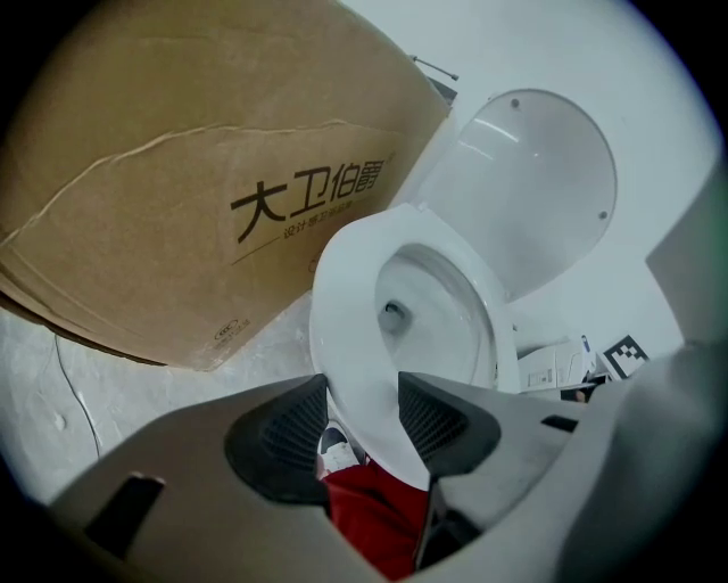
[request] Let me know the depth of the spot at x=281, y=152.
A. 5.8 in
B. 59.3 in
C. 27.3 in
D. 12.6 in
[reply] A
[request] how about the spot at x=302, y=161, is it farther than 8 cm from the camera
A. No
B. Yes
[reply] B
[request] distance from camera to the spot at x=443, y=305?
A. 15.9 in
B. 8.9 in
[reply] A
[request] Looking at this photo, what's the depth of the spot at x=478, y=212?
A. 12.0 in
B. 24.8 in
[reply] A
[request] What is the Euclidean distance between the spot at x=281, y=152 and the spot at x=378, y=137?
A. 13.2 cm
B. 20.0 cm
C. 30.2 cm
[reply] B
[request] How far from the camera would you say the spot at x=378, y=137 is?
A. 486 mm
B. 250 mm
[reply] B
